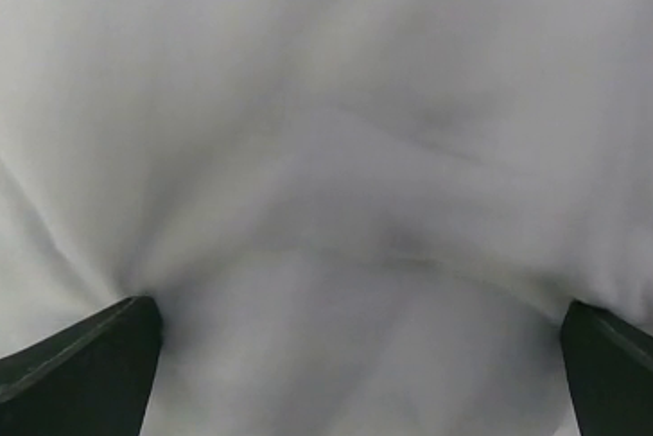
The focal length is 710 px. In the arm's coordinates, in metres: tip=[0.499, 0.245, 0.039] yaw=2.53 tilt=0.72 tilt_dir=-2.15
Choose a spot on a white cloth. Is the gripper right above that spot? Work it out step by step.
White cloth: at (374, 83)
Where the gripper would land: (357, 319)
Offset right in the image ≈ 0.003 m
Offset up in the image ≈ 0.048 m
Image right, in the arm's axes = (cos(yaw), sin(yaw)) = (cos(2.53), sin(2.53)) = (-0.819, 0.574)
Image up, in the arm's axes = (-sin(yaw), cos(yaw)) = (-0.574, -0.819)
Move = offset right × image right + offset up × image up = 0.003 × (-0.819, 0.574) + 0.048 × (-0.574, -0.819) = (-0.030, -0.038) m
Goal = tip + move = (0.499, 0.245) + (-0.030, -0.038) = (0.469, 0.207) m
Length of the move = √((-0.030)² + (-0.038)²) = 0.048 m
Lined up (within 0.02 m)? 0.048 ≥ 0.02, so no
